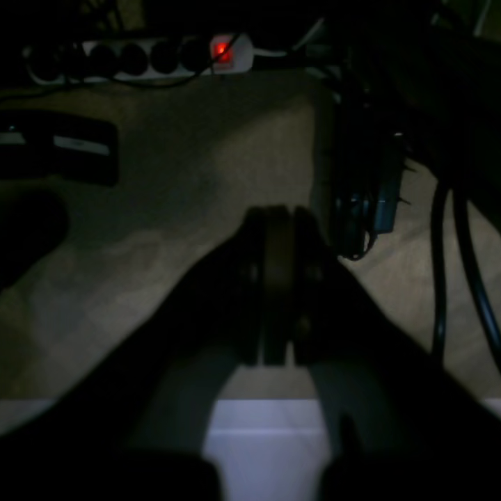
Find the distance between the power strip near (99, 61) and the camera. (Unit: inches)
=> 20.1 inches
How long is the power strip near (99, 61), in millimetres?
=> 314 millimetres
